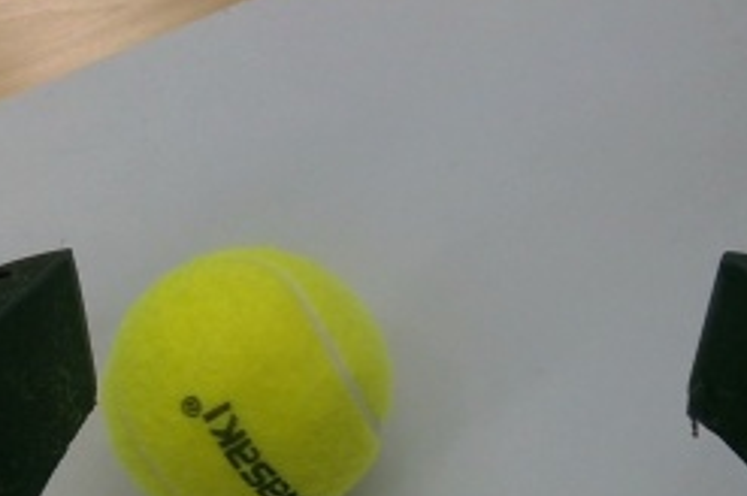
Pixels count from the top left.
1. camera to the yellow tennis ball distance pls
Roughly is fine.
I'd say 13 centimeters.
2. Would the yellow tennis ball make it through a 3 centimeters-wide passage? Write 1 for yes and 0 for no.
0
